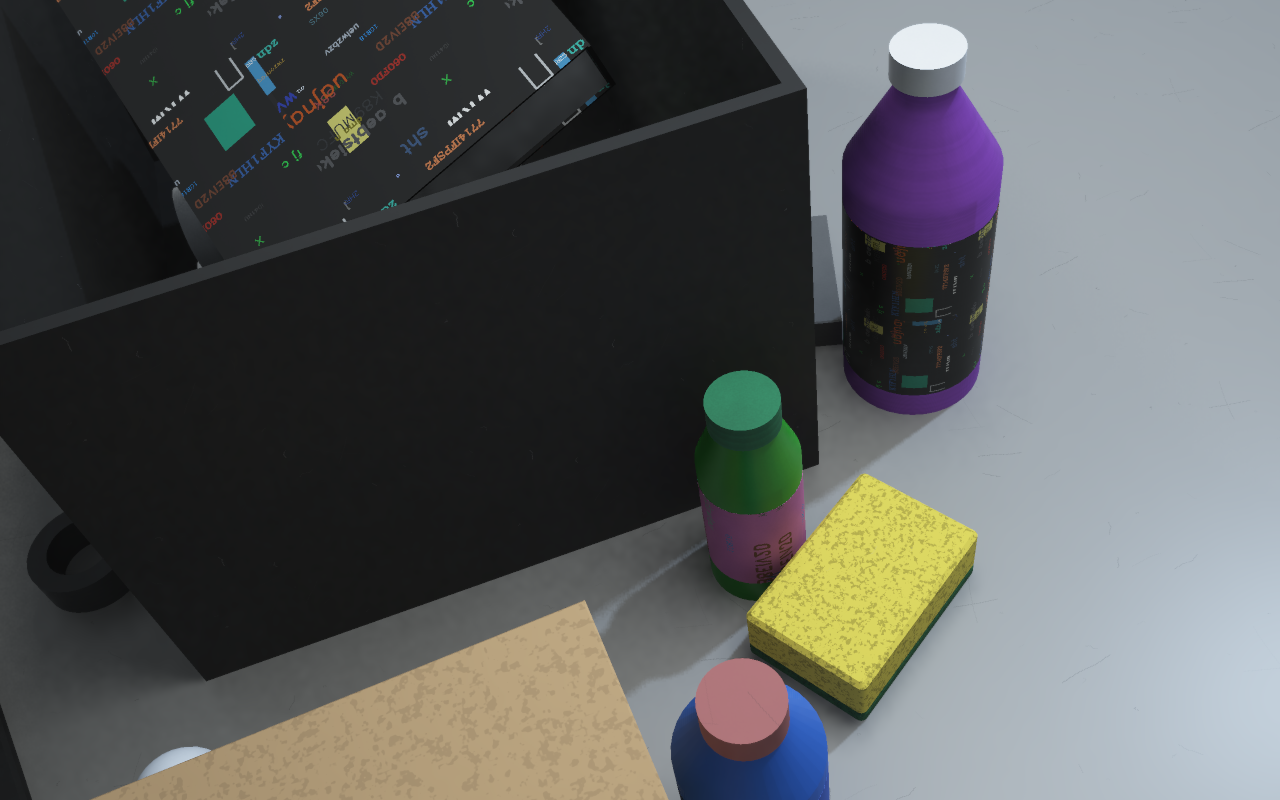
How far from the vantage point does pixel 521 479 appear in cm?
54.5

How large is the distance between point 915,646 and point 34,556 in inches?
16.30

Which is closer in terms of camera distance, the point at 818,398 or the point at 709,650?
the point at 709,650

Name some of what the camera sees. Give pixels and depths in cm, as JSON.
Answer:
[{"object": "sponge", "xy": [861, 594], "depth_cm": 52.6}]

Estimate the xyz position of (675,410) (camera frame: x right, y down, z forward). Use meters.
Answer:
(0.015, 0.004, 0.544)

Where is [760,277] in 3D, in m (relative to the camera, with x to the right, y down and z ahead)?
(0.048, -0.048, 0.502)

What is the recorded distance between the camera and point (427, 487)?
1.734 ft

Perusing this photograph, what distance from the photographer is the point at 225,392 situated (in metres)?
0.455

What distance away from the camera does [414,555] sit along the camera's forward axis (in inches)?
21.99

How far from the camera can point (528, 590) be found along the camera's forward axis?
585mm

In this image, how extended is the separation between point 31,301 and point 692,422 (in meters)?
0.271

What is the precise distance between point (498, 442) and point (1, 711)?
267 millimetres

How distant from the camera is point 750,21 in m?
0.469

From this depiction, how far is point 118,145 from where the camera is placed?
73.7 centimetres

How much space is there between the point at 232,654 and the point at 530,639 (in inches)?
7.23

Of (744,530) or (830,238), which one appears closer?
(744,530)

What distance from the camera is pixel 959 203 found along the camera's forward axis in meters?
0.519

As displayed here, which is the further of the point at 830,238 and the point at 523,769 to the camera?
the point at 830,238
